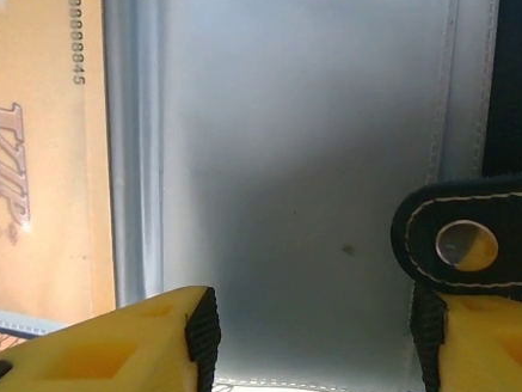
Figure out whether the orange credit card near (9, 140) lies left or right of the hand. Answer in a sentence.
Measured against the claw, the orange credit card near (9, 140) lies left.

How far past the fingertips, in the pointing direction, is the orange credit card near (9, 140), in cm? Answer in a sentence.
The axial distance from the jaws to the orange credit card near (9, 140) is 2.6 centimeters.

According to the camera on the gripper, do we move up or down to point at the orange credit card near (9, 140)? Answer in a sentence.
Going by the hand-eye camera, the hand must shift toward the orange credit card near (9, 140) up.

